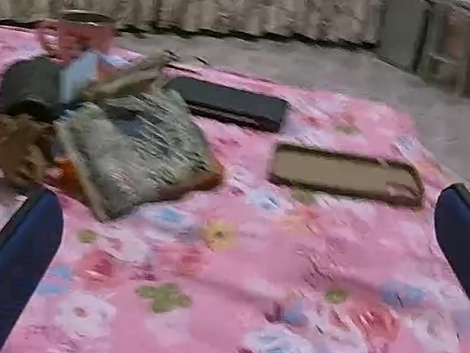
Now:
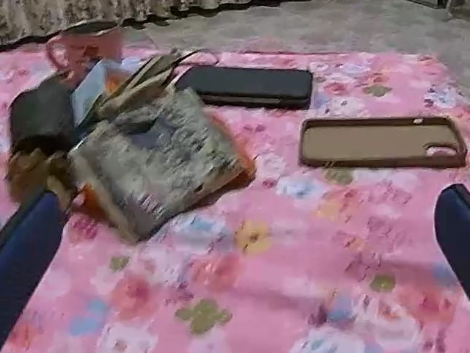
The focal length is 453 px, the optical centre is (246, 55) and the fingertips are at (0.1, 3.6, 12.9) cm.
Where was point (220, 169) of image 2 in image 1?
[195, 169]
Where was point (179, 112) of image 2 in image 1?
[163, 108]
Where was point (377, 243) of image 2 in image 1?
[334, 260]
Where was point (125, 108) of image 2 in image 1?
[113, 95]
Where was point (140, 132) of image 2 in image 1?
[124, 119]
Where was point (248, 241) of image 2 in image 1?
[213, 238]
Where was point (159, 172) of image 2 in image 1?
[138, 159]
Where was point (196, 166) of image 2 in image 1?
[172, 161]
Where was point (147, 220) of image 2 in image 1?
[120, 200]
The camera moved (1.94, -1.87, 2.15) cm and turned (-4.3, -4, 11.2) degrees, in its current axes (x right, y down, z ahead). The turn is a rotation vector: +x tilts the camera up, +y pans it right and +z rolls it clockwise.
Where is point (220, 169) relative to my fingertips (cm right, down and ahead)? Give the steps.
In image 1: (195, 169)
Lens distortion: small
With the camera's turn undone = (195, 169) rotated by (4.3, 4, -11.2) degrees = (247, 138)
Shift in y = 138 − 169 = -31 px
Pixels from centre = 138 − 55 = 83 px
Depth = (focal length × move down − pixels from centre × move ahead) / shift = (453 × (-1.87) − 83 × 2.15) / (-31) = (-847.11 − 178.45) / (-31) = -1025.56 / (-31) = 33.1 cm
Right of the camera ≈ -2.0 cm
Down from the camera ≈ 8.6 cm
Offset = (right, down, depth) − fingertips = (-2.0, 8.6, 33.1) − (0.1, 3.6, 12.9) = (-2.1, 5.0, 20.2) cm
Would closing now pinch that exact spot? no
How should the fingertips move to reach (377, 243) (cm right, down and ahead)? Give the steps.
In image 1: (334, 260)
Lens distortion: significant, but it mostly cancels in the depth
With the camera's turn undone = (334, 260) rotated by (4.3, 4, -11.2) degrees = (399, 200)
Shift in y = 200 − 243 = -43 px
Pixels from centre = 200 − 55 = 145 px
Depth = (focal length × move down − pixels from centre × move ahead) / shift = (453 × (-1.87) − 145 × 2.15) / (-43) = (-847.11 − 311.75) / (-43) = -1158.86 / (-43) = 27.0 cm
Right of the camera ≈ 8.5 cm
Down from the camera ≈ 12.3 cm
Offset = (right, down, depth) − fingertips = (8.5, 12.3, 27.0) − (0.1, 3.6, 12.9) = (8.4, 8.7, 14.1) cm
Would closing now pinch that exact spot? no
